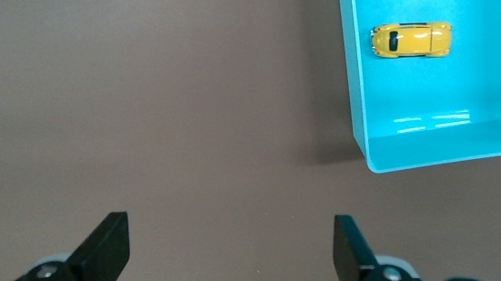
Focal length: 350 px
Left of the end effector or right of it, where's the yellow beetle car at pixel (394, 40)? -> It's right for the yellow beetle car at pixel (394, 40).
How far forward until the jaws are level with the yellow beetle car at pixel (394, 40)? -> About 31.0 cm along the axis.
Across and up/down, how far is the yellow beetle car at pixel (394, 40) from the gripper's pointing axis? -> In the end effector's frame, pointing the fingers straight at the yellow beetle car at pixel (394, 40) calls for a shift of 19.6 cm right and 9.8 cm up.
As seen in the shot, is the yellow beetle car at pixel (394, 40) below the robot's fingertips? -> No.
